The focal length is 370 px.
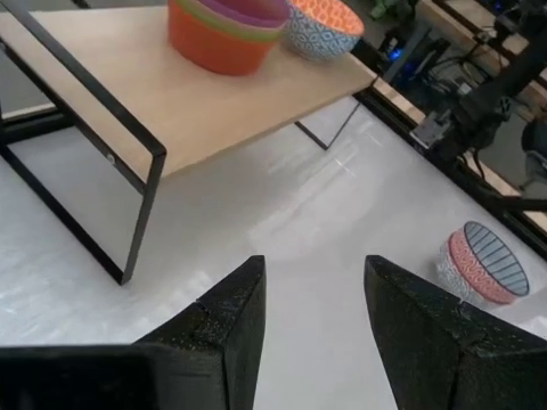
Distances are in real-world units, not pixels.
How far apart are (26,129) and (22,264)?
0.520ft

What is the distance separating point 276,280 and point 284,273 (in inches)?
0.61

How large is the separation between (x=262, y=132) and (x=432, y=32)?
1908mm

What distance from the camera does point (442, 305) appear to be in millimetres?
72

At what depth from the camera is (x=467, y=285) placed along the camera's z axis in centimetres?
47.2

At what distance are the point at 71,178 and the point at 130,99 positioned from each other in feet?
0.523

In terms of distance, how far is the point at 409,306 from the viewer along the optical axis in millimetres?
75

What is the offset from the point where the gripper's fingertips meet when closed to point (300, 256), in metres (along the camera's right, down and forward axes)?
(0.021, 0.046, 0.360)

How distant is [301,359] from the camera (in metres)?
0.384

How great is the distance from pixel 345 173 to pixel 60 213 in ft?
1.389

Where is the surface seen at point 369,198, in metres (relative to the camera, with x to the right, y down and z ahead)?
(0.160, -0.010, 0.608)

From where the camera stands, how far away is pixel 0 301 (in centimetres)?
30.6

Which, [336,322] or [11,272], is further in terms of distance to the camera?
[336,322]

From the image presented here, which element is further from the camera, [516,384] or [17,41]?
[17,41]

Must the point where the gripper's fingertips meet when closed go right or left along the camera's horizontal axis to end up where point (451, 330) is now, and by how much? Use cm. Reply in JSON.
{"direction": "right", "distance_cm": 1.8}

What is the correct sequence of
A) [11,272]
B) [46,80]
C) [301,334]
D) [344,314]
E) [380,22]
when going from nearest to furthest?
1. [46,80]
2. [11,272]
3. [301,334]
4. [344,314]
5. [380,22]

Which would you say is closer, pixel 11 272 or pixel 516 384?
pixel 516 384

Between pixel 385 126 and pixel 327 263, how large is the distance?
1.409ft

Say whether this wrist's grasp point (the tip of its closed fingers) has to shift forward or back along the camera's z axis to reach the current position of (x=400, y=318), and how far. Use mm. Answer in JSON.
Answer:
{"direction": "back", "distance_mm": 30}

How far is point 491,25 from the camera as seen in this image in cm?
185.8

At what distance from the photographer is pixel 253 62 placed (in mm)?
377

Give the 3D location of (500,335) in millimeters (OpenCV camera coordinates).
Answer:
(38, 22, 60)

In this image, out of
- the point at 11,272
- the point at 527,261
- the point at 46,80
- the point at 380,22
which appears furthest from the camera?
the point at 380,22

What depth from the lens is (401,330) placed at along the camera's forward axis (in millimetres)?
80

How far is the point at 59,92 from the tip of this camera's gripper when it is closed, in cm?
25.5

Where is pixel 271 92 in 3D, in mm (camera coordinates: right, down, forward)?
(-1, -118, 390)

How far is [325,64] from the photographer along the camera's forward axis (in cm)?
49.4
